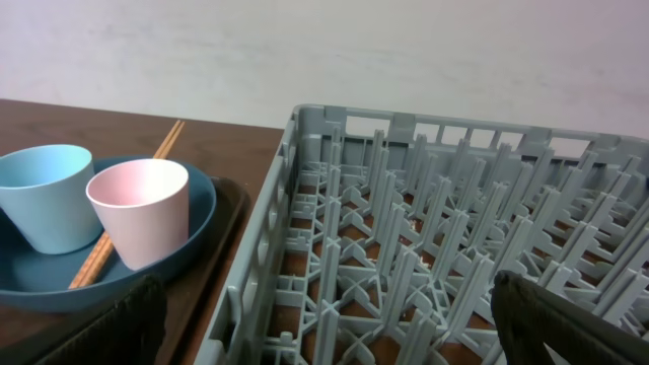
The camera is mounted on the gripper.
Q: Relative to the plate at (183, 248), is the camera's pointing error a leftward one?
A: no
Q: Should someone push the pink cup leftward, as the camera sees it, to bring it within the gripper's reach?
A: no
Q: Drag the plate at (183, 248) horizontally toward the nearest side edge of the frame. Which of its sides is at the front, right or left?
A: left
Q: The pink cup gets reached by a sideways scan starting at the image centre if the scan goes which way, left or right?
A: left
